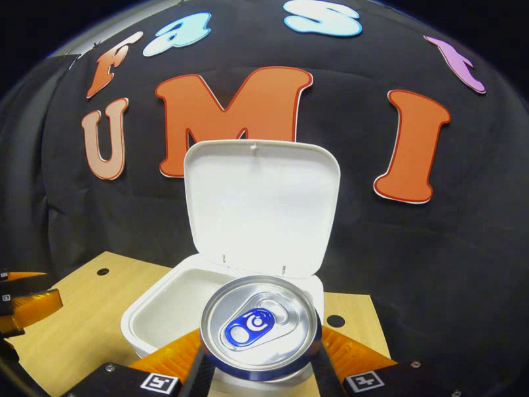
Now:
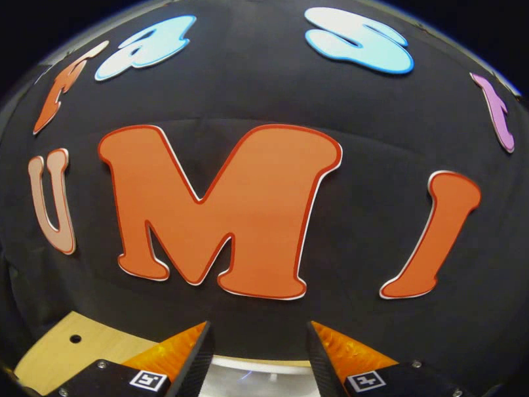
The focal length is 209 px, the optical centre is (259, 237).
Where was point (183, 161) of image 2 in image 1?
[214, 90]
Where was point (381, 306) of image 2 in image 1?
[380, 210]
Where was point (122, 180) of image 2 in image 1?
[172, 106]
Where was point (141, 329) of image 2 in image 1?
[168, 244]
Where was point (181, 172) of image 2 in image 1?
[213, 96]
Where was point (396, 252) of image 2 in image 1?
[376, 147]
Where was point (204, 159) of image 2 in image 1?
[227, 88]
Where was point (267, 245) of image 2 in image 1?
[270, 136]
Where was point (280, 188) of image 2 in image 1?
[276, 98]
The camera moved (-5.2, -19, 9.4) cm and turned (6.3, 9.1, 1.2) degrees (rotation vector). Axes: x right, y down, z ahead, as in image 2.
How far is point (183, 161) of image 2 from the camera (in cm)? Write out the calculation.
In image 1: (214, 90)
Lens distortion: too large to triangulate
Depth by eye ≈ 25.1 cm
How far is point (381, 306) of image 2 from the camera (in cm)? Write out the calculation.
In image 1: (380, 210)
Lens distortion: too large to triangulate
Depth by eye ≈ 34.6 cm
